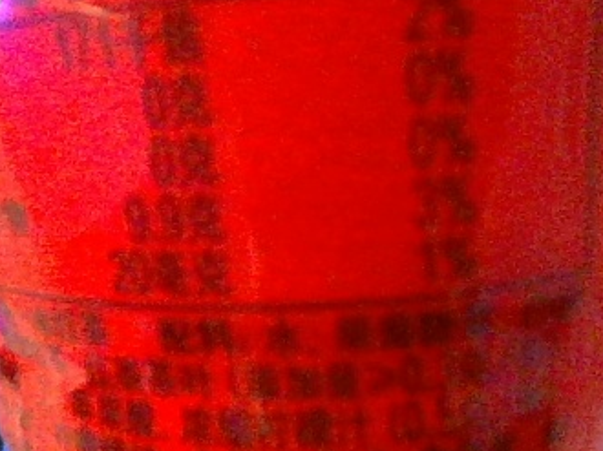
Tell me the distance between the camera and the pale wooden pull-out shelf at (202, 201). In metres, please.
I can't tell, because I don't see any pale wooden pull-out shelf.

Taking depth into account, what's the distance between the point at (519, 267) and the point at (508, 198) in metres?
~0.005 m

Give a pixel on the drink, and its distance along the optical axis in metres.
(280, 294), 0.050 m

